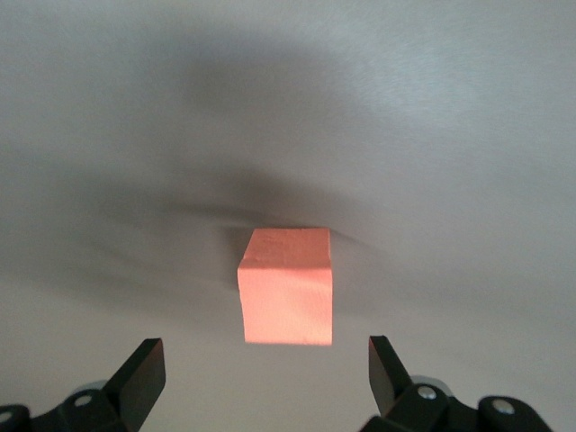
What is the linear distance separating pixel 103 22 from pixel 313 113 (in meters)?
0.151

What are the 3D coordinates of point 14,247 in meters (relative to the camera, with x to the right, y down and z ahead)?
(-0.241, 0.026, 0.301)

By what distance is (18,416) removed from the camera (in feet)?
0.320

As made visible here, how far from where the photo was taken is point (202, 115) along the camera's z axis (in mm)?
245

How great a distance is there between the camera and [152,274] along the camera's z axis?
300mm

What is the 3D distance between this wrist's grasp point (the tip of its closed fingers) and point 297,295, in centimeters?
5.4

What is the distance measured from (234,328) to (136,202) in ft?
0.452

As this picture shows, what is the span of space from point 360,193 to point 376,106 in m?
0.061

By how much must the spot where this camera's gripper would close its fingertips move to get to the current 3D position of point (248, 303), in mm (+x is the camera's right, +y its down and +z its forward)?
(-15, -5, 56)

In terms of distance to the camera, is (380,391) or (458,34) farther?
(458,34)

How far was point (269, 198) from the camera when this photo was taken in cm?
26.4

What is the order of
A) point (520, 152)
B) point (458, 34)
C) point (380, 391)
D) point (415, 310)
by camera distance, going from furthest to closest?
point (415, 310) → point (520, 152) → point (458, 34) → point (380, 391)

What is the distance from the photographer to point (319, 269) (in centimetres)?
20.9

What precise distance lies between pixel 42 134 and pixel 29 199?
0.194 ft

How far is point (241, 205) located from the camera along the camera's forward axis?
0.268 m

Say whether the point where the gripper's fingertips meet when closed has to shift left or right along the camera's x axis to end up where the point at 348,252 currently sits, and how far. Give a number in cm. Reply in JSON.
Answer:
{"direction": "right", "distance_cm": 5.7}

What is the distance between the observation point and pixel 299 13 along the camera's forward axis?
215mm

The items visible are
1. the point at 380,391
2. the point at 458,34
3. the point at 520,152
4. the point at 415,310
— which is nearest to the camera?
the point at 380,391

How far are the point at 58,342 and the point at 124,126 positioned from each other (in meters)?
0.234

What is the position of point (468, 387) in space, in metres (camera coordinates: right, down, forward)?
(0.163, 0.156, 0.316)

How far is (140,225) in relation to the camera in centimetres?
28.2

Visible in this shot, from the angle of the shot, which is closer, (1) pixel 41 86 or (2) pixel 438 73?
(2) pixel 438 73

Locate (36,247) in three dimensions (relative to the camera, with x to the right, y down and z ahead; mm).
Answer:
(-221, 27, 300)

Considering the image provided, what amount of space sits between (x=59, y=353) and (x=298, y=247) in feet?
0.927

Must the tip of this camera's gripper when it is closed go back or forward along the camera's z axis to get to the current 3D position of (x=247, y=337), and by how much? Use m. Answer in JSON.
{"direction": "forward", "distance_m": 0.065}

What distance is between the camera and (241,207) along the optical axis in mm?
269

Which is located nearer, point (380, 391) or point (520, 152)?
point (380, 391)
